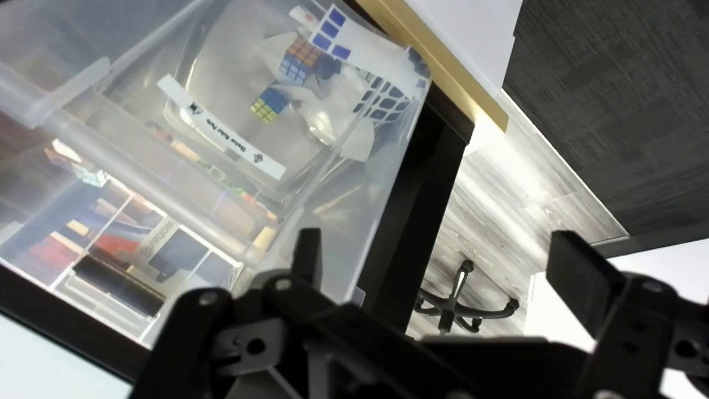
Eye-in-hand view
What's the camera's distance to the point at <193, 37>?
304 mm
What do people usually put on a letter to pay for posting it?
A postage stamp
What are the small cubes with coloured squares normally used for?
They are puzzles that people twist to line up the colours on each side.
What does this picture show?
It shows a tilted view past a black gripper of a clear plastic bin with colourful puzzle cubes in it, with the floor of the room off to the right.
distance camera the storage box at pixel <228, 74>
321 mm
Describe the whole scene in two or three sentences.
A clear plastic bin holding puzzle cubes and white strips sits on the left, with a divided tray of assorted items visible below it. Black gripper parts reach in from the bottom of the view. On the right are a pale wood-look floor, a dark carpeted area and the wheeled base of a chair.
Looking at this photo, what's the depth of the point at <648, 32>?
1156 mm
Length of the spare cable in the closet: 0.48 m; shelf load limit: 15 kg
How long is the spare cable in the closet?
0.48 m
